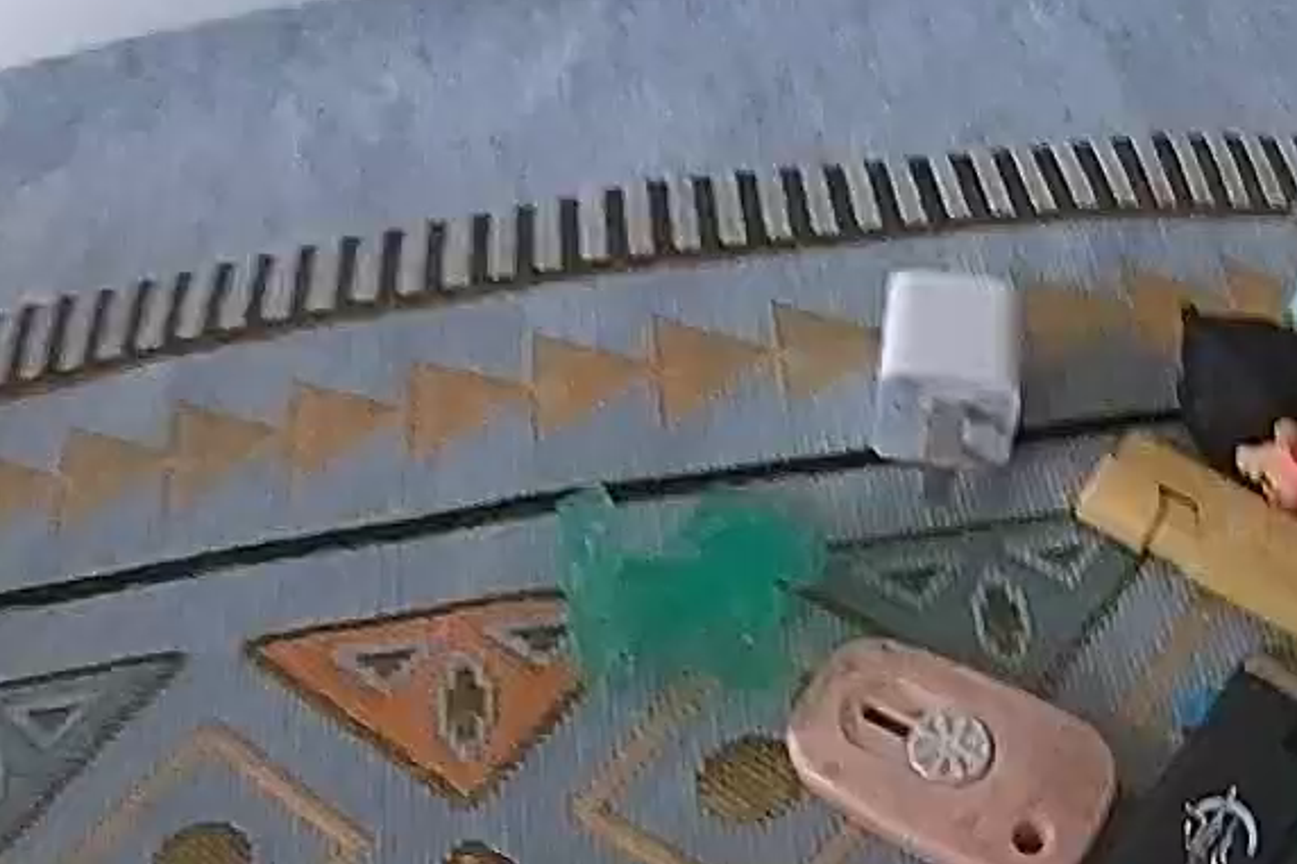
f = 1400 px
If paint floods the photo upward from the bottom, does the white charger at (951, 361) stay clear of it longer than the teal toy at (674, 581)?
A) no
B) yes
B

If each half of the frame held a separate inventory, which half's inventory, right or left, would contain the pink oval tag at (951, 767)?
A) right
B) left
A

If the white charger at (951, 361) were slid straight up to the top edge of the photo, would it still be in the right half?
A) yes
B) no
A

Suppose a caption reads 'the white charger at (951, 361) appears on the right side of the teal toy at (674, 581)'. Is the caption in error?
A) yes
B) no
B

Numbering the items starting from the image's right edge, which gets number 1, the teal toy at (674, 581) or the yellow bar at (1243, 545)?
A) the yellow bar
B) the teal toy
A

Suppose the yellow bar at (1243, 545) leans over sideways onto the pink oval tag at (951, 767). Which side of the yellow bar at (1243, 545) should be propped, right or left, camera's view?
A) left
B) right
A

